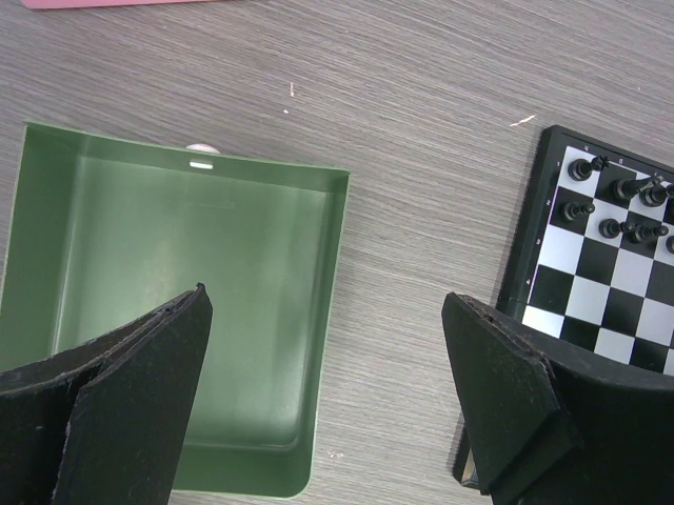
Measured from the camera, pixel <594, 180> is 0.32 metres away.
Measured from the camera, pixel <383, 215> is 0.31 metres away.
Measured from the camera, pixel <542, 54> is 0.34 metres away.
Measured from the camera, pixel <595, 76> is 0.34 metres away.
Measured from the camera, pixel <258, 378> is 0.29 metres away.
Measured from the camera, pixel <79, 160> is 0.28 metres away.
